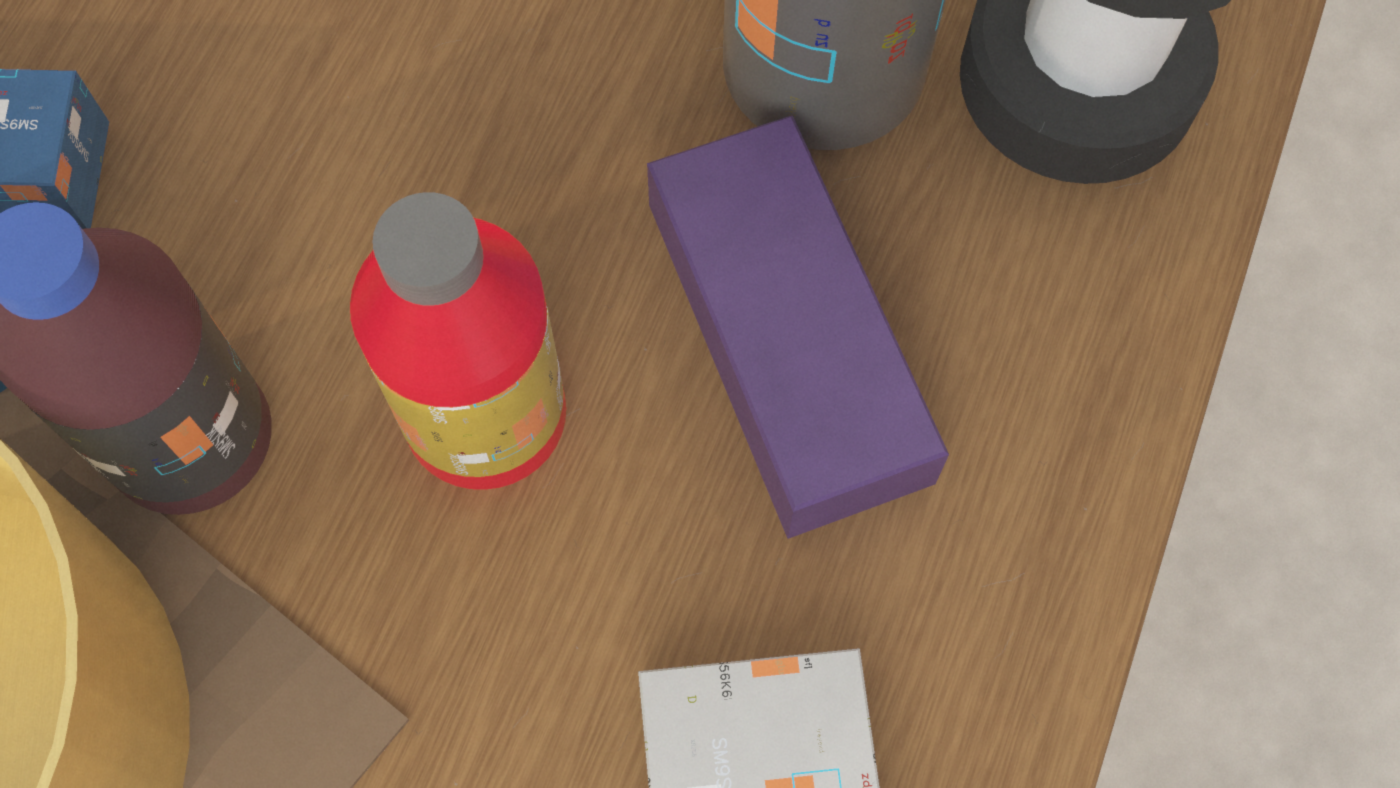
Question: Which of these two is further from the camera: the bottle at x=126, y=362, pixel x=1373, y=361? Tell me briefly.
Answer: Pixel x=1373, y=361, by depth.

Question: How far does the block at x=794, y=327 lie from the point of view of this shot (cm)? Roughly is fine. Tell me briefly.
Answer: Roughly 56 centimetres from the viewpoint.

Question: Work out how far pixel x=230, y=245 is from the camera's viewpoint. Answer in cm. Roughly is fine. Tell me briefly.
Answer: It's 61 centimetres away.

